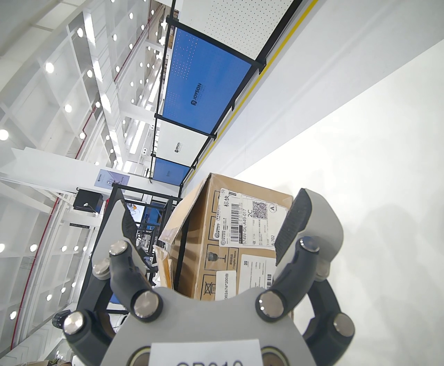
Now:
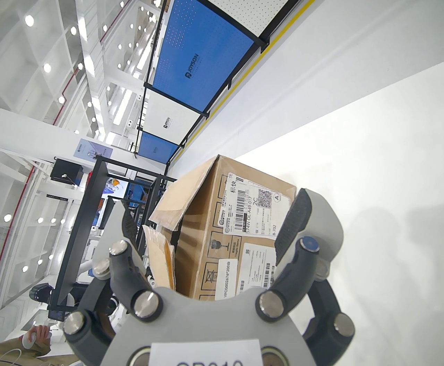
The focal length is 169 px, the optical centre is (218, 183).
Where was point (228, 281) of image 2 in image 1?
[227, 293]
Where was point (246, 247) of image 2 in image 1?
[243, 258]
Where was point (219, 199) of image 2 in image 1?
[213, 213]
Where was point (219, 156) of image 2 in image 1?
[211, 174]
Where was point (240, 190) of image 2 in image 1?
[234, 203]
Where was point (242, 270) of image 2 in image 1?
[242, 281]
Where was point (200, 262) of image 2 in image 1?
[198, 275]
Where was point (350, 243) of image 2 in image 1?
[346, 248]
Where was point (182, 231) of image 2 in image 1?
[186, 247]
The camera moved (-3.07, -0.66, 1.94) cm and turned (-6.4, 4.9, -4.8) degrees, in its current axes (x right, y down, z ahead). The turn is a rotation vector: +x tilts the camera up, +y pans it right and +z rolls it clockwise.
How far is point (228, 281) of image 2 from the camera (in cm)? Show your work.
Match in image 1: (227, 293)
Lens distortion: small
With the camera's turn undone = (227, 293) rotated by (6.4, -4.9, 4.8) degrees = (205, 268)
Disparity in x = 205 − 228 = -23 px
Pixels from centre = 205 − 218 = -13 px
Depth = (focal length × move right − pixels from centre × move ahead) / disparity = (169 × (-3.07) − (-13) × 1.94) / (-23) = (-518.83 − (-25.22)) / (-23) = -493.61 / (-23) = 21.5 cm
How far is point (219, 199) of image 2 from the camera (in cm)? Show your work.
Match in image 1: (213, 213)
Lens distortion: small
With the camera's turn undone = (213, 213) rotated by (6.4, -4.9, 4.8) degrees = (197, 193)
Disparity in x = 197 − 219 = -22 px
Pixels from centre = 197 − 218 = -21 px
Depth = (focal length × move right − pixels from centre × move ahead) / disparity = (169 × (-3.07) − (-21) × 1.94) / (-22) = (-518.83 − (-40.74)) / (-22) = -478.09 / (-22) = 21.7 cm
